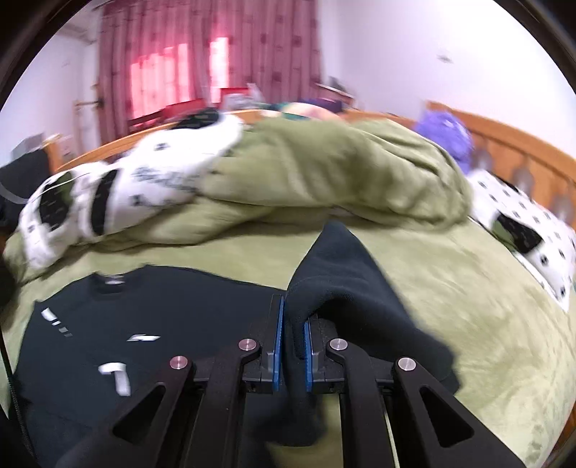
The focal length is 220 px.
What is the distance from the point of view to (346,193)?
44.8 centimetres

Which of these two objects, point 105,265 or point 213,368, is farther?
point 105,265

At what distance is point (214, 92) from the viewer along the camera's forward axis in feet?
5.080

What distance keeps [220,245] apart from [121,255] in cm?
27.3

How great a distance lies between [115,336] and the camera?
0.245 m

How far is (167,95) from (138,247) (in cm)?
189.3

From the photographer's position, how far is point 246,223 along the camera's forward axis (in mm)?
518

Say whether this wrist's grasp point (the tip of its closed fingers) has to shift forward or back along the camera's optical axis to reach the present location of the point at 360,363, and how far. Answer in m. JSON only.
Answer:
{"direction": "back", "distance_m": 0.060}

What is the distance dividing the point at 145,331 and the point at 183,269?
14.5cm

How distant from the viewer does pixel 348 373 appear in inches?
2.56

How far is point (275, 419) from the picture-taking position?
18.4 centimetres

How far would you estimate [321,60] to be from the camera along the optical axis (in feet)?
5.511

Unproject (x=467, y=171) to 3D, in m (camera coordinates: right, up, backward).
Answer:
(0.804, 0.343, -0.747)

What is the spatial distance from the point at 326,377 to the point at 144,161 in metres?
0.489

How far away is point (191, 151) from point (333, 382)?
47.7cm

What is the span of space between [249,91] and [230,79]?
510 millimetres

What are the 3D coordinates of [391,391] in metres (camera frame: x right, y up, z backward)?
(0.036, -0.053, -0.062)

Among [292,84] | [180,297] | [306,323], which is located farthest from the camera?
[292,84]

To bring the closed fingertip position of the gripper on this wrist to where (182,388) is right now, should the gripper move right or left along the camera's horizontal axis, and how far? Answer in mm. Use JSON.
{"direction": "left", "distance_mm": 36}

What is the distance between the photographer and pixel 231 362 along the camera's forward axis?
69mm

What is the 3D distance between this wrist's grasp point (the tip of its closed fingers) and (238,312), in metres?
0.197

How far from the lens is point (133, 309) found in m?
0.293

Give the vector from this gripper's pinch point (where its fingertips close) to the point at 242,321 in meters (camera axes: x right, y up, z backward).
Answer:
(-0.069, -0.067, -0.159)

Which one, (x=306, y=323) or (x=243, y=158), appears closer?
(x=306, y=323)

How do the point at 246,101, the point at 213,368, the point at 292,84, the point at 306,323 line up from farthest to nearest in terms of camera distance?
1. the point at 292,84
2. the point at 246,101
3. the point at 306,323
4. the point at 213,368

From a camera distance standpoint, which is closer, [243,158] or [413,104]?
[243,158]

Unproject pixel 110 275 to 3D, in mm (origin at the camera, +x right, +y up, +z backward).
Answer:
(-394, -66, -358)
